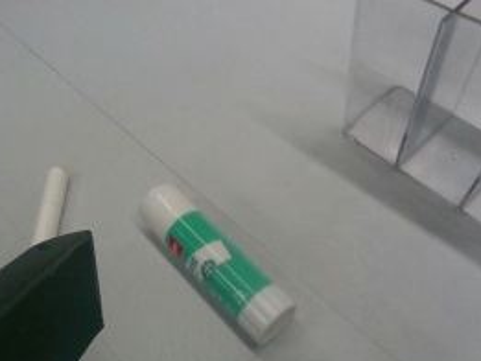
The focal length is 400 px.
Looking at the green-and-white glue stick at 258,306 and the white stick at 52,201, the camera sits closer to the green-and-white glue stick.
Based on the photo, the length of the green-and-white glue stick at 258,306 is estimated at 10 cm.
